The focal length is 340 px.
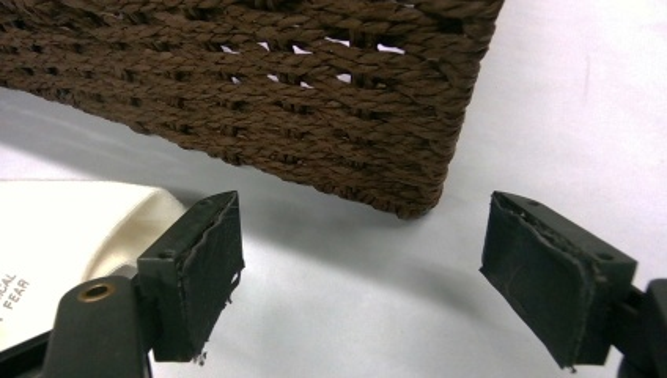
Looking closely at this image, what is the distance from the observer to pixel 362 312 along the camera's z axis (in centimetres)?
11.1

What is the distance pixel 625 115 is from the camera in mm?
166

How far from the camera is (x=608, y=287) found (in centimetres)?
6.0

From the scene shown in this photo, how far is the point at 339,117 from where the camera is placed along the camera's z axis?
0.352 ft

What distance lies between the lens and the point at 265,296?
115mm

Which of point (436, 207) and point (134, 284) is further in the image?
point (436, 207)

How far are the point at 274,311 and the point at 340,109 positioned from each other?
68 millimetres

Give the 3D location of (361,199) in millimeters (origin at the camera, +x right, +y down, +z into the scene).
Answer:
(11, 4, 131)

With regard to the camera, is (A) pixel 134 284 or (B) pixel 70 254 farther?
(B) pixel 70 254

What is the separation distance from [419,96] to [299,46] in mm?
36

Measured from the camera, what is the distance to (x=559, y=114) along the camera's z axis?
0.167 m

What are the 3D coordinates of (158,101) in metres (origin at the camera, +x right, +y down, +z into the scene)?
(-0.072, -0.036, 0.140)

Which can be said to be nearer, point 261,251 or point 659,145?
point 261,251

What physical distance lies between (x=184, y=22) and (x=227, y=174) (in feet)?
0.206

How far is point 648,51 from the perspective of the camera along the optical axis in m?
0.200

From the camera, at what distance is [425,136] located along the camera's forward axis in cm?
9.8

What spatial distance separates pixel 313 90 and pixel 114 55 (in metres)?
0.090
